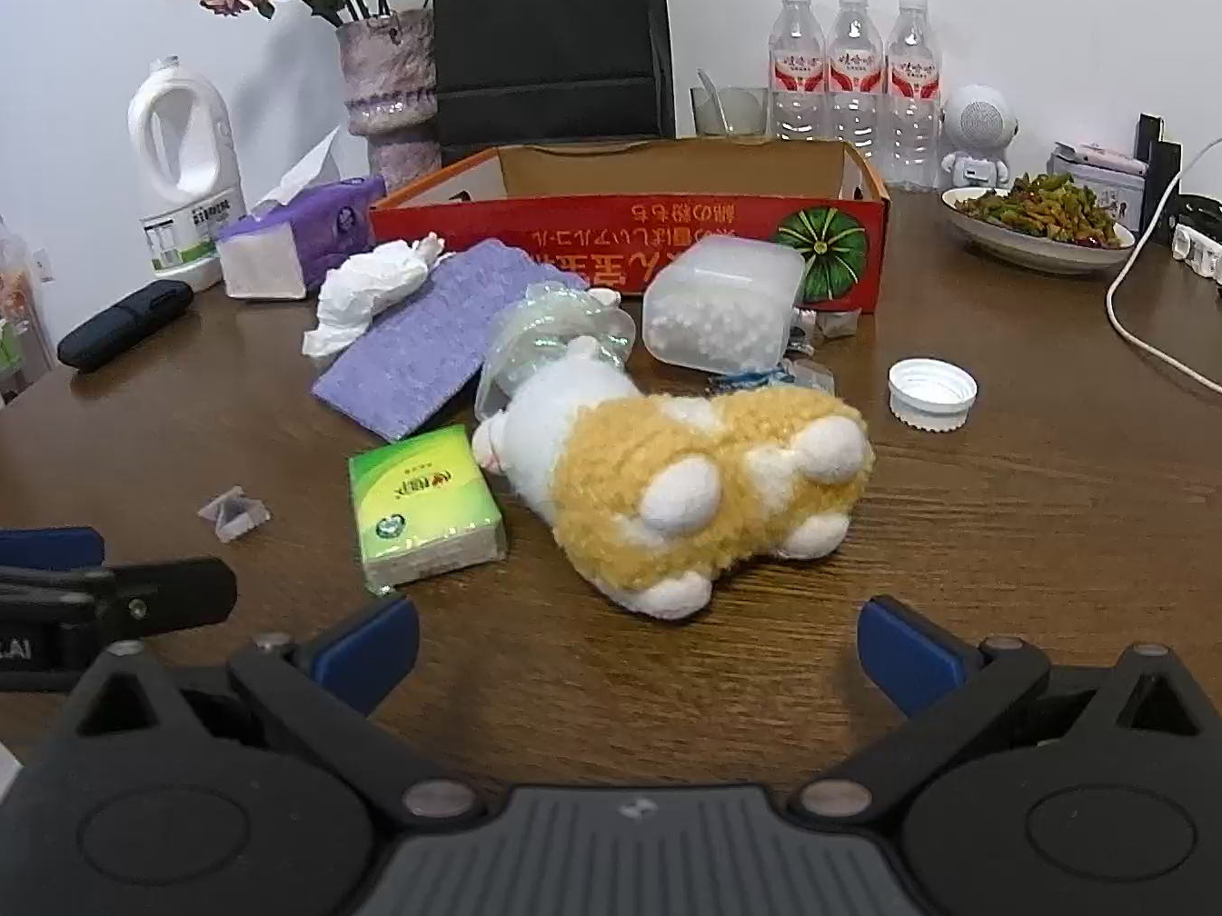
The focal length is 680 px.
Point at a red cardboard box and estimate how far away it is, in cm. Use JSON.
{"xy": [639, 222], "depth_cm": 38.0}
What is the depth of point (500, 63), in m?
0.641
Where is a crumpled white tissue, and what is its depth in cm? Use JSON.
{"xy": [371, 291], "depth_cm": 33.8}
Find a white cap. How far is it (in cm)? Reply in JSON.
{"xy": [930, 393], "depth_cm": 28.1}
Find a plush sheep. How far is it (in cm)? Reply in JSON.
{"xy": [684, 484], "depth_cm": 18.0}
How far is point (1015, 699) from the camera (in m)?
0.071
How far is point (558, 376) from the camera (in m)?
0.244
